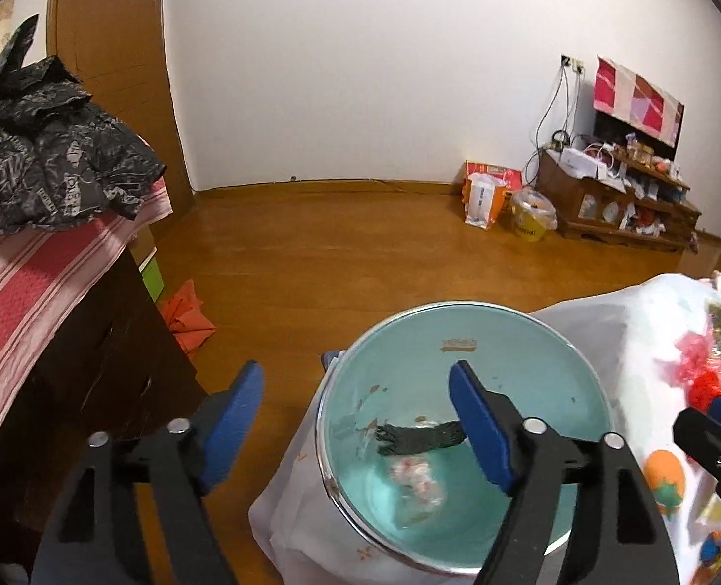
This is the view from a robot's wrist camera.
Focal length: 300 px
### farther from camera: the surface at (263, 320) or the surface at (317, 41)?
the surface at (317, 41)

### farther from camera: the surface at (207, 322) or the surface at (523, 161)?
the surface at (523, 161)

### farther from camera: the surface at (360, 152) or the surface at (587, 465)?
the surface at (360, 152)

### Guess how far the surface at (325, 482) is from the lens. [cm]
approx. 14.9 centimeters

